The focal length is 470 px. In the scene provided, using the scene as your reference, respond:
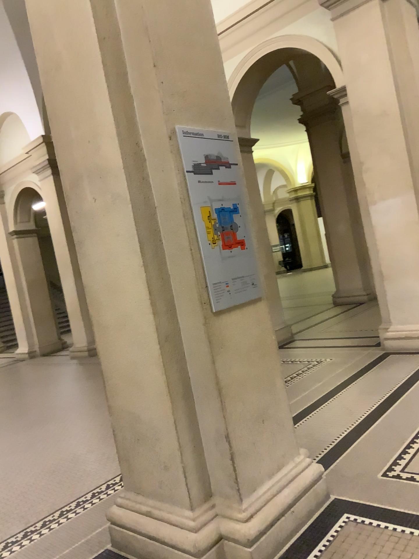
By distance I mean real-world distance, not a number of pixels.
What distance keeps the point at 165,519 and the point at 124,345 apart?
34.2 inches

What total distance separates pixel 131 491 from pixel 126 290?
113 cm

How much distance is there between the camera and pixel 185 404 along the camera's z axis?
2.27m

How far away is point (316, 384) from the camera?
459cm

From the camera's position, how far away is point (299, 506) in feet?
7.81

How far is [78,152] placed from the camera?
7.93ft

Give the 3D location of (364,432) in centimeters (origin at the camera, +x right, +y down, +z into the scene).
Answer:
(111, 113, 332)

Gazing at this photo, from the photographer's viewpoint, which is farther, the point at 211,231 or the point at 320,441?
the point at 320,441

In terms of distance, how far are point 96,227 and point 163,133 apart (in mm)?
598

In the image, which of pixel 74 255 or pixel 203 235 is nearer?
pixel 203 235

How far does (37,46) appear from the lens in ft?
8.29

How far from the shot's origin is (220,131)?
8.08ft

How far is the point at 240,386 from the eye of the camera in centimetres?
232

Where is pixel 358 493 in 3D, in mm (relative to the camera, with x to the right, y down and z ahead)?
(822, 1210, 2559)

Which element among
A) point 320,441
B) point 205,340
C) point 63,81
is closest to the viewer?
point 205,340

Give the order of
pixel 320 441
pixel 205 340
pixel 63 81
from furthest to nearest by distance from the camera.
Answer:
pixel 320 441 → pixel 63 81 → pixel 205 340

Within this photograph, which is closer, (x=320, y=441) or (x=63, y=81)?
(x=63, y=81)

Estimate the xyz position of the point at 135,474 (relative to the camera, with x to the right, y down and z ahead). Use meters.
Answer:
(-0.39, 1.08, 2.51)

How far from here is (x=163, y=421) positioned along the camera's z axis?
228 centimetres

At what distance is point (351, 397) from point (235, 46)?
9.79 feet

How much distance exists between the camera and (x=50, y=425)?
4934 millimetres

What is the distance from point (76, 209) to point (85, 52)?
0.78m

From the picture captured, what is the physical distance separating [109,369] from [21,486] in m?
1.72
